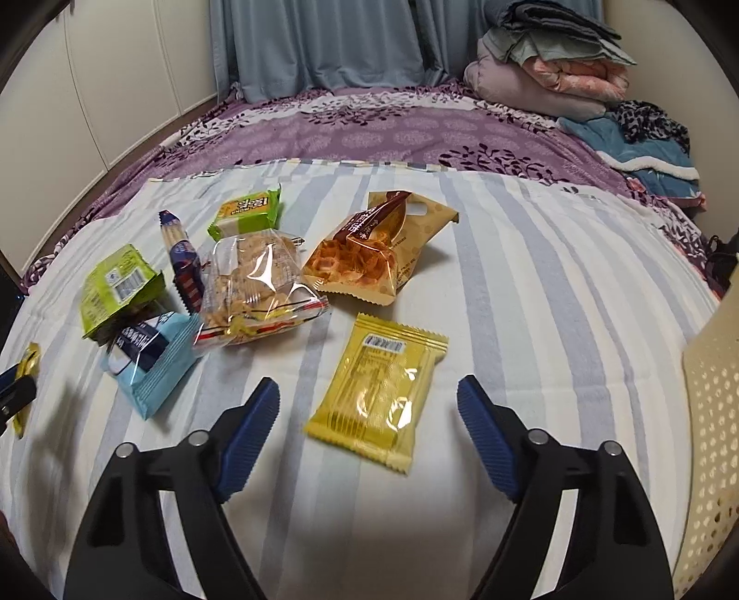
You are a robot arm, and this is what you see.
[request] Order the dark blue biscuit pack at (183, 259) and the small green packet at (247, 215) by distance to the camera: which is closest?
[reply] dark blue biscuit pack
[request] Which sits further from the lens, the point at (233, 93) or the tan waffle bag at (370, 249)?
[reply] point at (233, 93)
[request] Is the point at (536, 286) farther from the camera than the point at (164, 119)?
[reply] No
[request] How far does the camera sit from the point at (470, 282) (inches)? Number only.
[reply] 7.6
